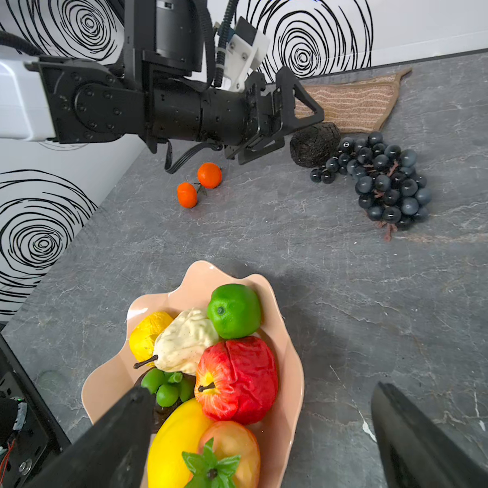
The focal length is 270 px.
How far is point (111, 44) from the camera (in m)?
0.70
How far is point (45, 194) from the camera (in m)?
0.64
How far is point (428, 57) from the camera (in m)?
0.48
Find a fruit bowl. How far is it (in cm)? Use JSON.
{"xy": [111, 380], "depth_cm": 31.5}
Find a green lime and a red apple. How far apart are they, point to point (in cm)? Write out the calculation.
Green lime: pixel (235, 306), depth ≈ 24.7 cm
Red apple: pixel (235, 390), depth ≈ 21.9 cm
Difference in the image plane ≈ 5.7 cm
Depth difference = 24.7 − 21.9 = 2.8 cm
Distance = √(difference in the image plane² + depth difference²) = √(5.7² + 2.8²) = 6.4 cm
